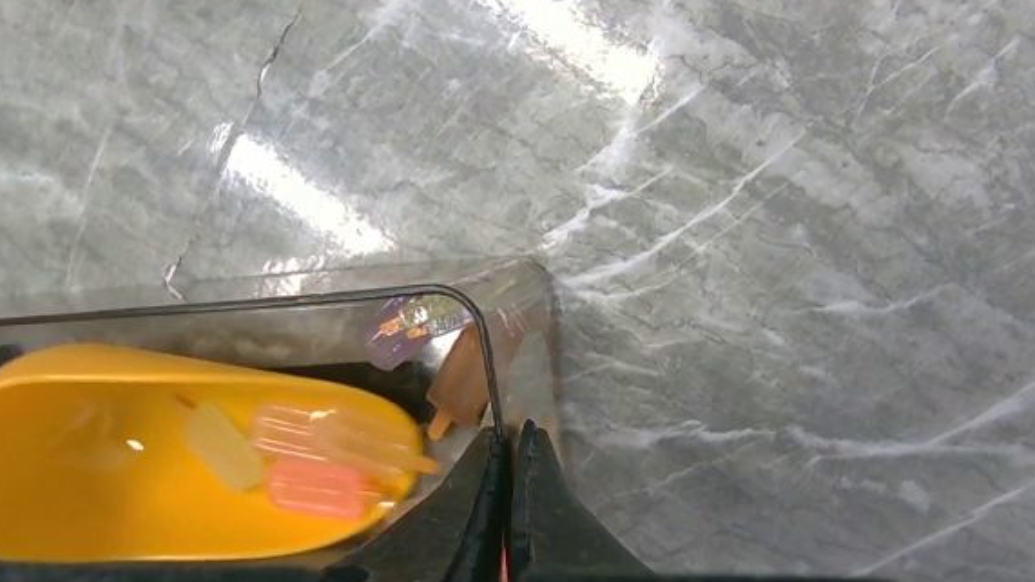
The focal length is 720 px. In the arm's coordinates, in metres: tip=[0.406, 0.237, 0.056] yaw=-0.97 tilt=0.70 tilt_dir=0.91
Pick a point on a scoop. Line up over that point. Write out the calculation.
Scoop: at (107, 479)
Going straight down, the gripper lands at: (555, 395)
Offset right in the picture: about -0.117 m
Offset up in the picture: about -0.024 m
Picture right, in the arm's axes = (cos(yaw), sin(yaw)) = (cos(-0.97), sin(-0.97)) = (0.565, -0.825)
Picture up, in the arm's axes = (-sin(yaw), cos(yaw)) = (0.825, 0.565)
Move = offset right * picture right + offset up * picture up = -0.117 * (0.565, -0.825) + (-0.024) * (0.825, 0.565) = (-0.086, 0.083) m
New position = tip + move = (0.406, 0.237) + (-0.086, 0.083) = (0.320, 0.320) m
Distance to move = sqrt((-0.086)^2 + 0.083^2) = 0.120 m
Lined up before moving (within 0.02 m)? 0.120 >= 0.02, so no
